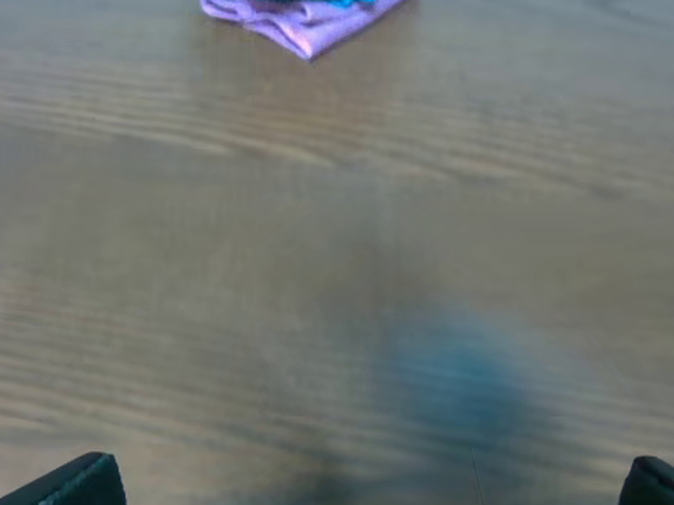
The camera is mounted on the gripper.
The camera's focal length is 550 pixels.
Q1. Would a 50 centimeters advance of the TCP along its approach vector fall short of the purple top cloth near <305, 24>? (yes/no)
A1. no

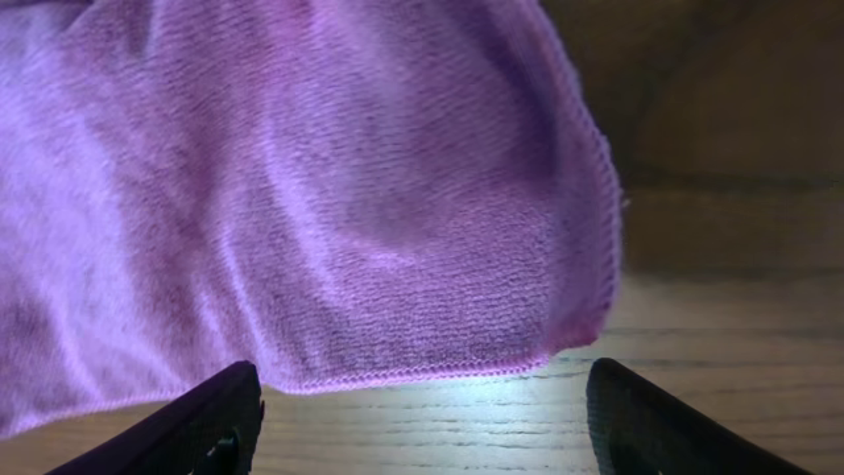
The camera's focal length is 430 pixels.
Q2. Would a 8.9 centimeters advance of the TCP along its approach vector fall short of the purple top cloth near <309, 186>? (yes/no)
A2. no

